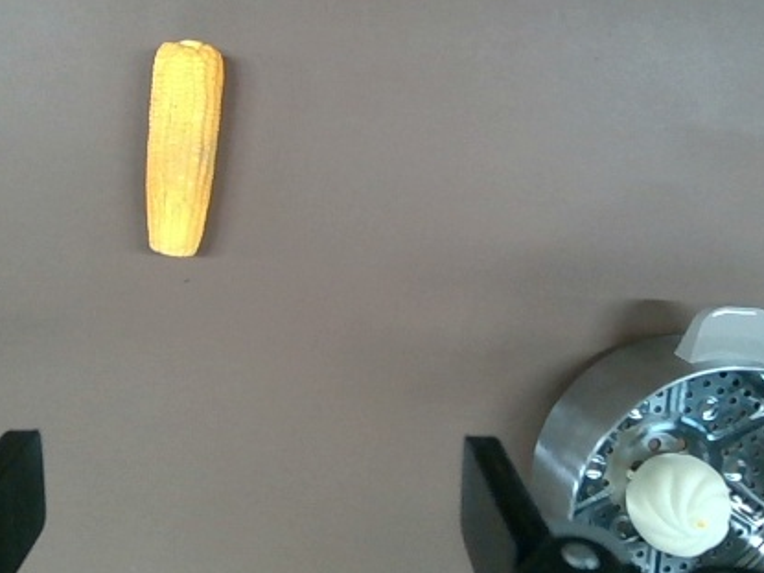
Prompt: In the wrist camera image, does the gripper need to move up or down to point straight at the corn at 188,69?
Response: up

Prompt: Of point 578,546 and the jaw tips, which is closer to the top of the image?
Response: the jaw tips

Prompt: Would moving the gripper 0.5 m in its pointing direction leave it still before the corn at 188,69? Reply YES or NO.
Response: NO

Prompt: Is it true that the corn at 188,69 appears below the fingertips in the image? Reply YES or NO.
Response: NO

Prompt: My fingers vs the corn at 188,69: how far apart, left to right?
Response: 0.067 m to the left

